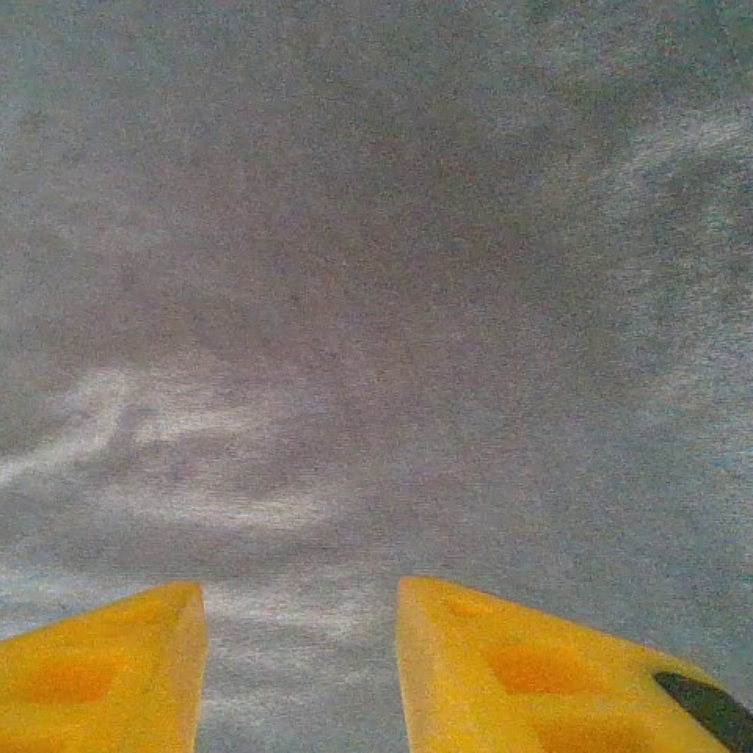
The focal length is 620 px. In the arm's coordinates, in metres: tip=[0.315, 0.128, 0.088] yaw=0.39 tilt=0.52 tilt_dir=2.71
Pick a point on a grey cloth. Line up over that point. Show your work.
Grey cloth: pixel (292, 306)
Where the gripper would land: (401, 487)
Gap right in the image ≈ -0.029 m
Gap up in the image ≈ 0.049 m
Image right, in the arm's axes = (cos(yaw), sin(yaw)) = (cos(0.39), sin(0.39)) = (0.925, 0.380)
Image up, in the arm's axes = (-sin(yaw), cos(yaw)) = (-0.380, 0.925)
Move = gap right × image right + gap up × image up = -0.029 × (0.925, 0.380) + 0.049 × (-0.380, 0.925) = (-0.045, 0.034) m
Goal = tip + move = (0.315, 0.128) + (-0.045, 0.034) = (0.270, 0.162) m
Length of the move = √((-0.045)² + 0.034²) = 0.056 m
Lined up already (within 0.02 m)? 0.056 ≥ 0.02, so no
